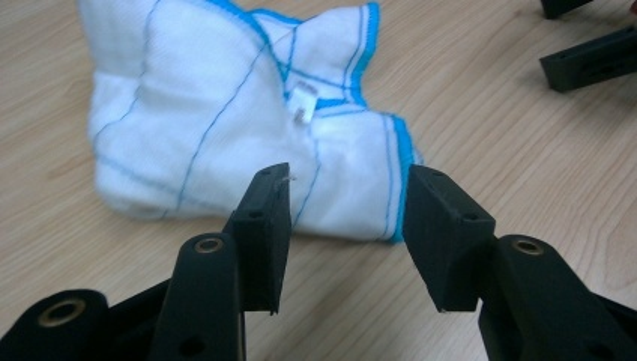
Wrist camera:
(1) What width must the gripper clear to close on the small white tag? (in cm)
Solution: Somewhere near 1.3cm.
(2) Of the cloth and the small white tag, which has the smaller depth?
Solution: The cloth, I think.
